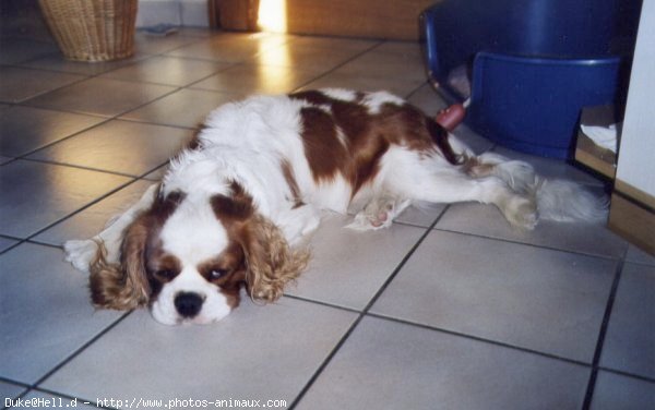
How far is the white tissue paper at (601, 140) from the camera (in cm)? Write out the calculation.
Opposite edges: (581, 131), (617, 131)
Real size ≈ 11.2 cm
Size in the image = 617 - 581 = 36 px
Focal length ≈ 760 px
Distance = focal length · real size / size in the image = 760 · 11.2 / 36 = 236.4 cm
